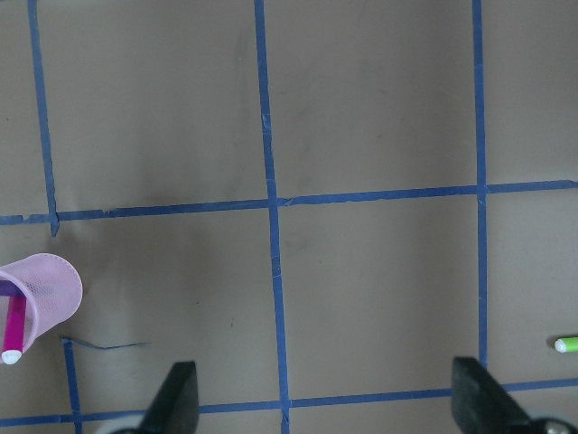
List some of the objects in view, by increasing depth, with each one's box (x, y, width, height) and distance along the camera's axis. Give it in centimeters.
- magenta marker: [2, 297, 24, 67], 37.4 cm
- pink mesh pen cup: [0, 253, 82, 111], 40.0 cm

